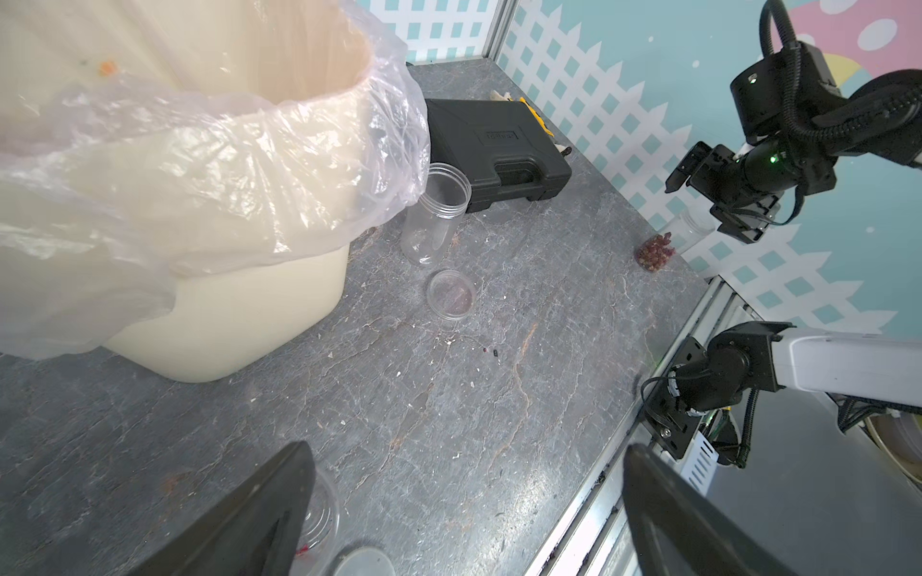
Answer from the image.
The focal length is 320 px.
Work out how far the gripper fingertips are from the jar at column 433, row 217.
approx. 29.3 centimetres

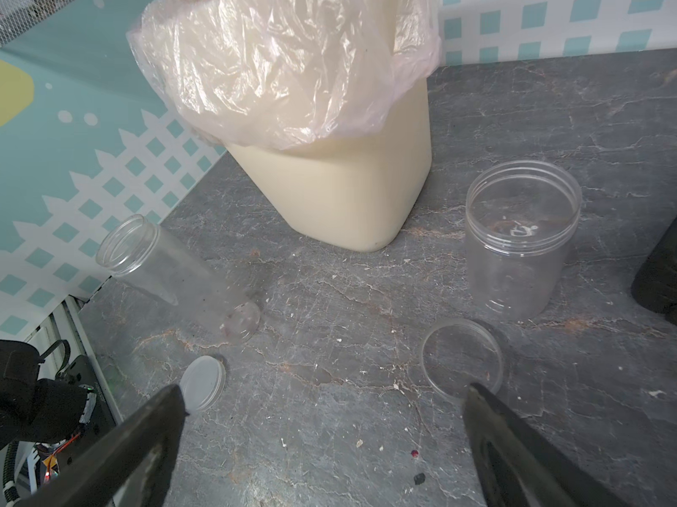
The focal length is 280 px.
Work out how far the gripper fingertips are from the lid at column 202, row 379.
approx. 29.4 centimetres

